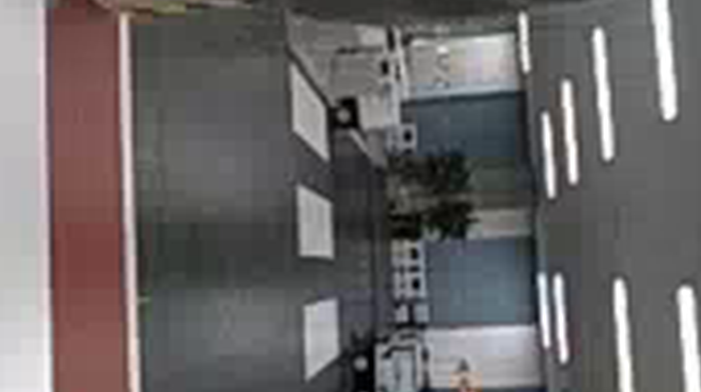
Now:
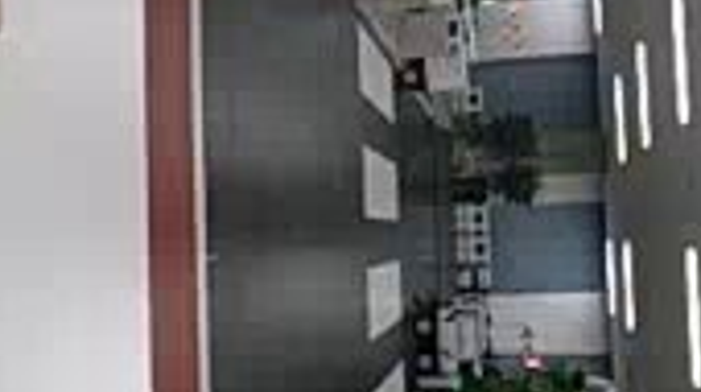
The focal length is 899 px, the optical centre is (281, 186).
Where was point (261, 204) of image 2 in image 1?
[194, 243]
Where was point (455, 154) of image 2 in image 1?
[390, 191]
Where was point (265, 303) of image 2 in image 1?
[199, 343]
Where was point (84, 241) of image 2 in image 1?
out of view
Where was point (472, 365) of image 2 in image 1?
out of view
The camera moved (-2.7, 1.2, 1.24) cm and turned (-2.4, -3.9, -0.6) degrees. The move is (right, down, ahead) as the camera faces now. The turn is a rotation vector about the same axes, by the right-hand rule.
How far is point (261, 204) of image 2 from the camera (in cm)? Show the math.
In image 1: (194, 243)
Lens distortion: small
With the camera's turn undone = (194, 243) rotated by (2.4, 3.9, 0.6) degrees = (255, 205)
Shift in x = 255 - 261 = -6 px, too small to triangulate
Estimated depth ≈ 399.8 cm
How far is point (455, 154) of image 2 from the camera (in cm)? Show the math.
In image 1: (390, 191)
Lens distortion: small
With the camera's turn undone = (390, 191) rotated by (2.4, 3.9, 0.6) degrees = (453, 155)
Shift in x = 453 - 455 = -2 px, too small to triangulate
Estimated depth ≈ 1069.2 cm
